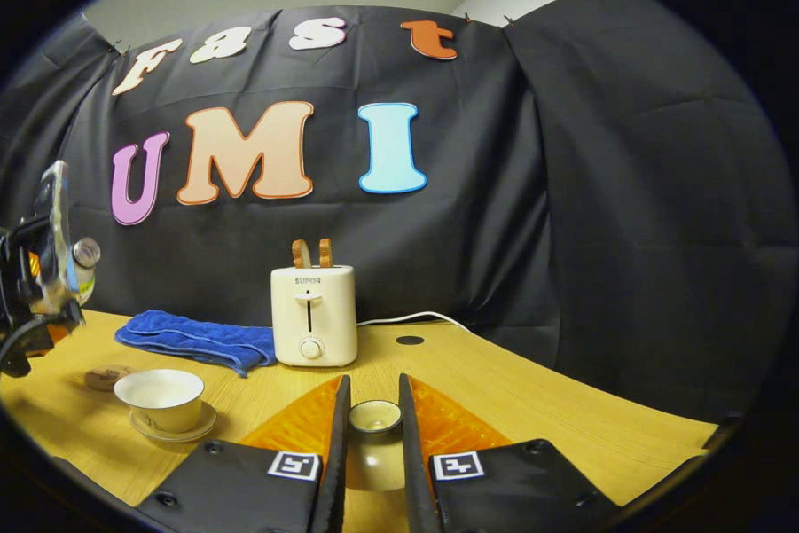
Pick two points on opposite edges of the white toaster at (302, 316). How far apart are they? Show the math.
Physical span ≈ 13.0 cm
Endpoints: (272, 318), (356, 315)
Apparent span = √((356 - 272)² + (318 - 315)²) = 84 px
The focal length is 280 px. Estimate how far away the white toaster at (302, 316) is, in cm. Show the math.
Distance from the camera = focal length × physical span / apparent span = 280 × 13.0 / 84 = 43.3 cm
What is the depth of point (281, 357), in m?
0.408
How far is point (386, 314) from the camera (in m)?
0.711
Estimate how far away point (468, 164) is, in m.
0.688
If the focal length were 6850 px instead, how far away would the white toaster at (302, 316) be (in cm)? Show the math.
Distance from the camera = focal length × physical span / apparent span = 6850 × 13.0 / 84 = 1060.1 cm
